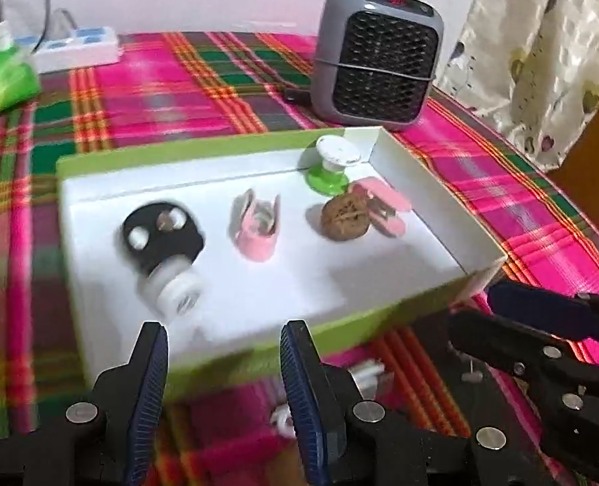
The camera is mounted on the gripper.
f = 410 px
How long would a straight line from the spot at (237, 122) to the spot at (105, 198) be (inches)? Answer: 5.8 inches
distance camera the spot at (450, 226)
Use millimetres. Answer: 275 millimetres
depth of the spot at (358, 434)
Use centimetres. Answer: 7.7 centimetres
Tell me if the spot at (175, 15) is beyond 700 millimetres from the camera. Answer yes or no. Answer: No
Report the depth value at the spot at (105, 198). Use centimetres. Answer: 23.6 centimetres
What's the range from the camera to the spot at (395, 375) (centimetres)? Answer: 20.3 centimetres
